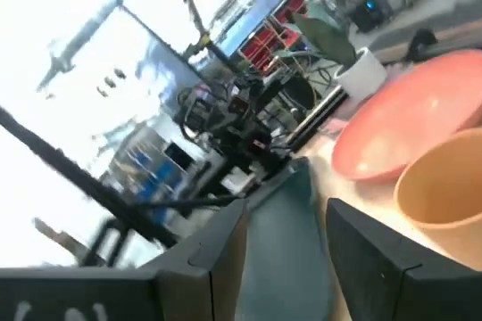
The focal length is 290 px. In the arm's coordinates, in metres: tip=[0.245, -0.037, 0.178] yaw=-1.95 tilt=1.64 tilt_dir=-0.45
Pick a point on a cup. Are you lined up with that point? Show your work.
Cup: at (469, 187)
Going straight down, the gripper lands: below the picture
Offset right in the picture ≈ 0.080 m
Offset up in the picture ≈ 0.100 m
Picture right, in the arm's axes = (cos(yaw), sin(yaw)) = (cos(-1.95), sin(-1.95)) = (-0.370, -0.929)
Picture up, in the arm's axes = (-sin(yaw), cos(yaw)) = (0.929, -0.370)
Move = offset right × picture right + offset up × picture up = 0.080 × (-0.370, -0.929) + 0.100 × (0.929, -0.370) = (0.063, -0.111) m
Goal = tip + move = (0.245, -0.037) + (0.063, -0.111) = (0.308, -0.148) m
Length of the move = √(0.063² + (-0.111)²) = 0.128 m
Lined up (within 0.02 m)? 0.128 ≥ 0.02, so no
